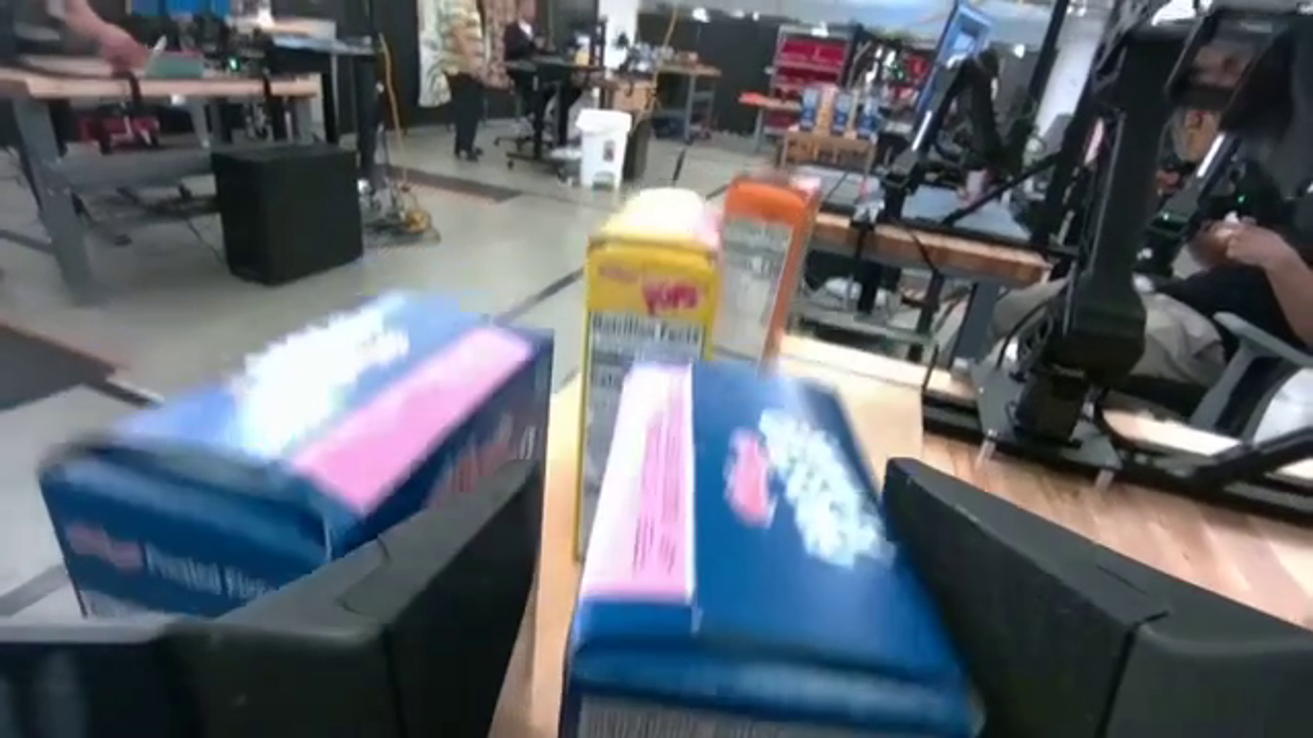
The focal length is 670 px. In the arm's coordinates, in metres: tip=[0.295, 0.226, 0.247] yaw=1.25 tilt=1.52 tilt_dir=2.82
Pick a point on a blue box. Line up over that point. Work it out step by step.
Blue box: at (257, 474)
Spot straight below the gripper: (722, 490)
Error right in the picture ≈ -0.060 m
Error up in the picture ≈ -0.025 m (measured in the arm's xy plane; from this camera angle, the point appears above the landing spot)
Picture right, in the arm's axes = (cos(yaw), sin(yaw)) = (cos(1.25), sin(1.25)) = (0.315, 0.949)
Picture up, in the arm's axes = (-sin(yaw), cos(yaw)) = (-0.949, 0.315)
Move = error right × picture right + error up × picture up = -0.060 × (0.315, 0.949) + (-0.025) × (-0.949, 0.315) = (0.005, -0.065) m
New position = tip + move = (0.295, 0.226) + (0.005, -0.065) = (0.300, 0.161) m
Length of the move = √(0.005² + (-0.065)²) = 0.065 m
Lined up already (within 0.02 m)? 0.065 ≥ 0.02, so no
